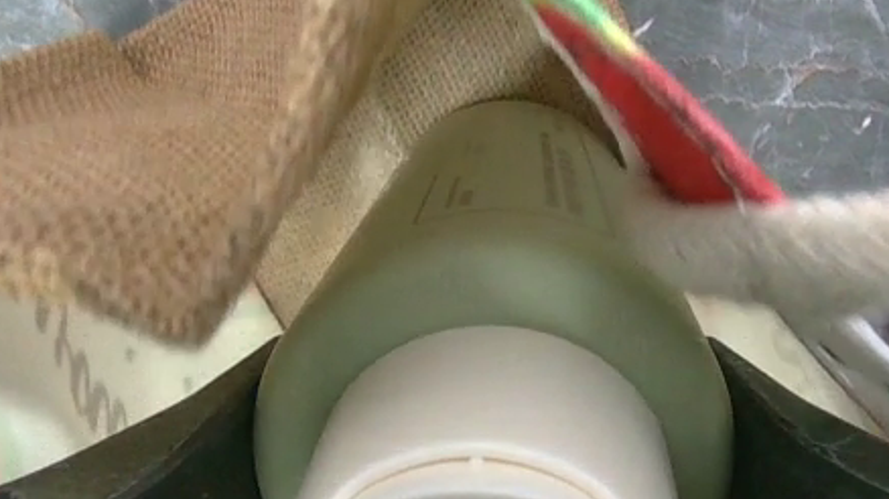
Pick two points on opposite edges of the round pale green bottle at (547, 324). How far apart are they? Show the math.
True span ≈ 5.3 cm
Opposite edges: (302, 307), (703, 335)
Span in pixels = sqrt((703 - 302)^2 + (335 - 307)^2) = 402 px
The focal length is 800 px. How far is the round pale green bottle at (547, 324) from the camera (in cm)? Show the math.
Depth = focal length * true span / span in pixels = 800 * 5.3 / 402 = 10.5 cm
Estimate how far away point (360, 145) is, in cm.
21.4
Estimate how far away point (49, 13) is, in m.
0.209
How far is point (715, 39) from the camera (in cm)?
21.2
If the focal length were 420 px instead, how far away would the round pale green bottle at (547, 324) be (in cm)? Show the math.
Depth = focal length * true span / span in pixels = 420 * 5.3 / 402 = 5.5 cm
